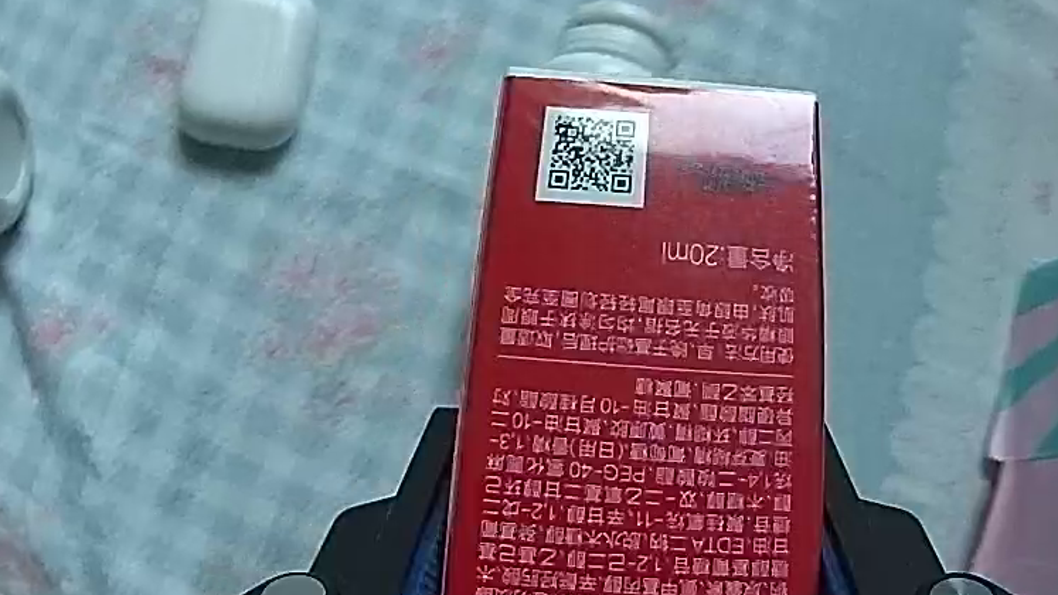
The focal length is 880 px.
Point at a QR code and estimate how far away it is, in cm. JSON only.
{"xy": [589, 155], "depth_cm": 9.5}
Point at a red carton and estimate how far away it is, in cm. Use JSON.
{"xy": [636, 480], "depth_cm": 8.7}
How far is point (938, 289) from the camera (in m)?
0.33
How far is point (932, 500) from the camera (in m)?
0.31
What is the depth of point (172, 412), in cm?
24.6
